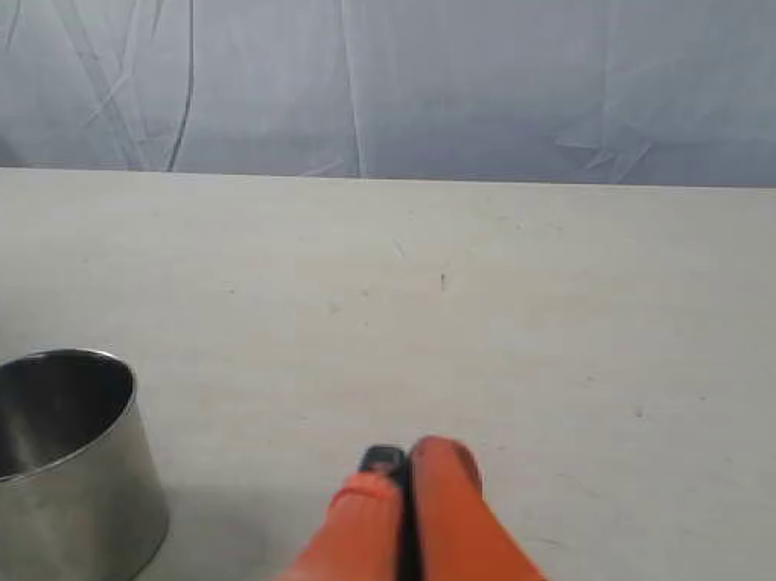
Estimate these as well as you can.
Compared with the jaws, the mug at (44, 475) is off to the left.
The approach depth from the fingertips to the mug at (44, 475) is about 5.4 inches.
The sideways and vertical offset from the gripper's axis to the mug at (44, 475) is 5.3 inches to the left and 3.4 inches down.
